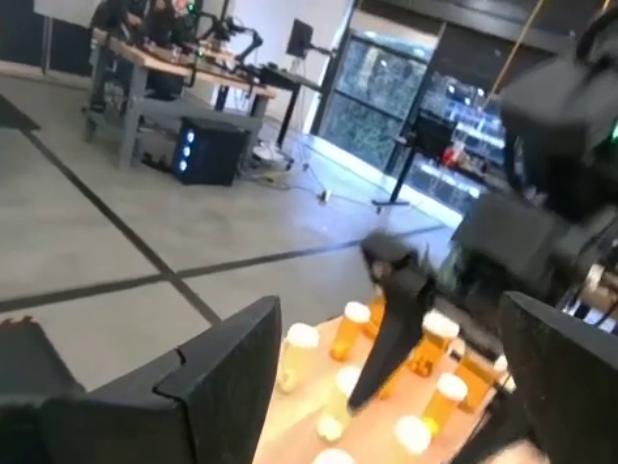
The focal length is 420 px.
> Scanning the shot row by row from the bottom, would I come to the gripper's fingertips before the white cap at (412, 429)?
No
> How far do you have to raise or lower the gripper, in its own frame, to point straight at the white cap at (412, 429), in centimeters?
Down: 18.6 centimeters
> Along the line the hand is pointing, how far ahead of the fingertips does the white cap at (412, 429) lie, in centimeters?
~15.1 centimeters
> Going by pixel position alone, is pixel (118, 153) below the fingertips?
No
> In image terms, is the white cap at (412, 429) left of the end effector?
No
